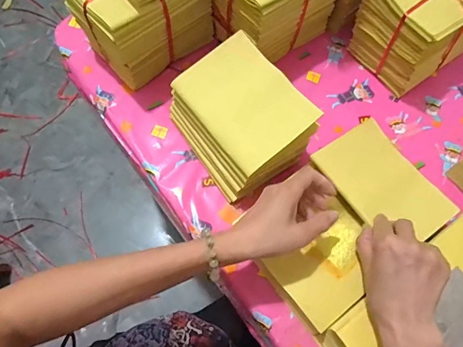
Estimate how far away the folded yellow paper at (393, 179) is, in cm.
44.3
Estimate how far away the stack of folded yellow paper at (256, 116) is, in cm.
45.8
